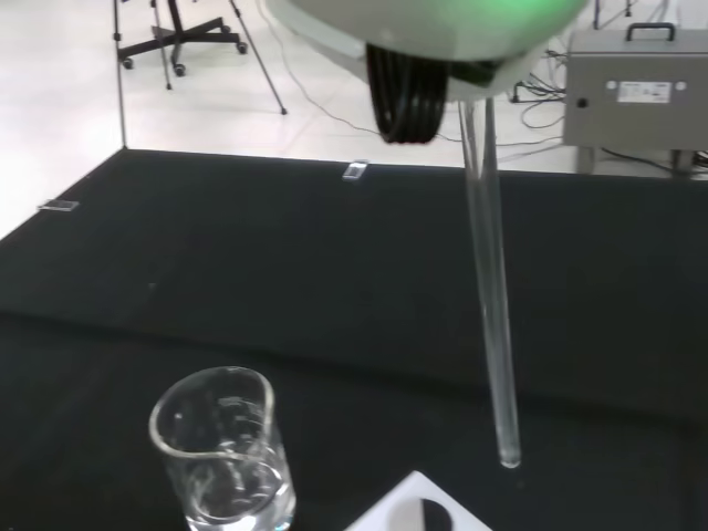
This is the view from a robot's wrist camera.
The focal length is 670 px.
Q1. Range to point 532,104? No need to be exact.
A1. 2797 millimetres

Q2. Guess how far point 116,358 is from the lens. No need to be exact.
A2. 575 millimetres

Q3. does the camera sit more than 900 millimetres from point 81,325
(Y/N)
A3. N

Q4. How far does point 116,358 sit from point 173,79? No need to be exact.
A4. 3093 millimetres

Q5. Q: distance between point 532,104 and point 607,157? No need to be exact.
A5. 566 millimetres

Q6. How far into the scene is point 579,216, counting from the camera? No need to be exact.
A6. 682 millimetres

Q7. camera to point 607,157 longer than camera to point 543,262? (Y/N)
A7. Y

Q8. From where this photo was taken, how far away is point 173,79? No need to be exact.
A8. 3406 millimetres

